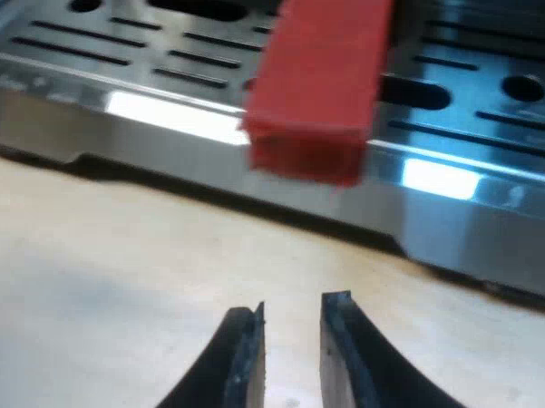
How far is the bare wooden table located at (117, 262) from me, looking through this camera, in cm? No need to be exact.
I'd estimate 26 centimeters.
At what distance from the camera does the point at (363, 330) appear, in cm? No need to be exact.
That's 9 centimeters.
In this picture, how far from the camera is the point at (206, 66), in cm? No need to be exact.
Approximately 26 centimeters.
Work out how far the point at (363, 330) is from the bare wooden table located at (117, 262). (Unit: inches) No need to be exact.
The distance is about 7 inches.
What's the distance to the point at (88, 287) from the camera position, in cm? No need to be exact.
Roughly 25 centimeters from the viewpoint.
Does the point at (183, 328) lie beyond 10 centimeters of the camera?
Yes
